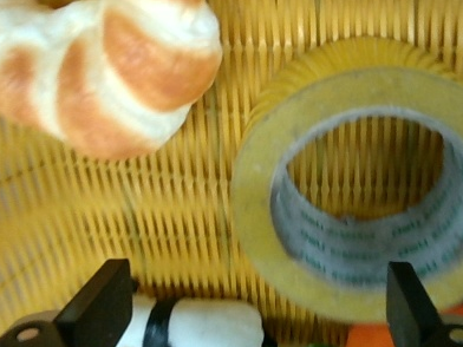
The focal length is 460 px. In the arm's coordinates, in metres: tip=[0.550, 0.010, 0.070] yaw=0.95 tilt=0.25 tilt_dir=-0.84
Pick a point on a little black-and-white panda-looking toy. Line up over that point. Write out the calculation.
Little black-and-white panda-looking toy: pixel (195, 335)
Spot straight below the gripper: (264, 256)
Error right in the picture: about -0.039 m
Error up in the picture: about -0.065 m
Picture right, in the arm's axes = (cos(yaw), sin(yaw)) = (cos(0.95), sin(0.95)) = (0.582, 0.813)
Picture up, in the arm's axes = (-sin(yaw), cos(yaw)) = (-0.813, 0.582)
Move = error right * picture right + error up * picture up = -0.039 * (0.582, 0.813) + (-0.065) * (-0.813, 0.582) = (0.030, -0.070) m
New position = tip + move = (0.550, 0.010) + (0.030, -0.070) = (0.580, -0.060) m
Distance to move = sqrt(0.030^2 + (-0.070)^2) = 0.076 m
Lined up already (within 0.02 m)? 0.076 >= 0.02, so no
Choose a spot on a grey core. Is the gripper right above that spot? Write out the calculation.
Grey core: pixel (380, 176)
Spot straight below the gripper: (264, 256)
Error right in the picture: about 0.053 m
Error up in the picture: about 0.011 m
Picture right, in the arm's axes = (cos(yaw), sin(yaw)) = (cos(0.95), sin(0.95)) = (0.582, 0.813)
Picture up, in the arm's axes = (-sin(yaw), cos(yaw)) = (-0.813, 0.582)
Move = error right * picture right + error up * picture up = 0.053 * (0.582, 0.813) + 0.011 * (-0.813, 0.582) = (0.022, 0.049) m
New position = tip + move = (0.550, 0.010) + (0.022, 0.049) = (0.572, 0.059) m
Distance to move = sqrt(0.022^2 + 0.049^2) = 0.054 m
Lined up (within 0.02 m)? 0.054 >= 0.02, so no
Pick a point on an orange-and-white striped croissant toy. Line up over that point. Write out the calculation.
Orange-and-white striped croissant toy: pixel (89, 59)
Spot straight below the gripper: (264, 256)
Error right in the picture: about -0.058 m
Error up in the picture: about 0.080 m
Picture right, in the arm's axes = (cos(yaw), sin(yaw)) = (cos(0.95), sin(0.95)) = (0.582, 0.813)
Picture up, in the arm's axes = (-sin(yaw), cos(yaw)) = (-0.813, 0.582)
Move = error right * picture right + error up * picture up = -0.058 * (0.582, 0.813) + 0.080 * (-0.813, 0.582) = (-0.099, -0.001) m
New position = tip + move = (0.550, 0.010) + (-0.099, -0.001) = (0.451, 0.009) m
Distance to move = sqrt((-0.099)^2 + (-0.001)^2) = 0.099 m
Lined up already (within 0.02 m)? 0.099 >= 0.02, so no
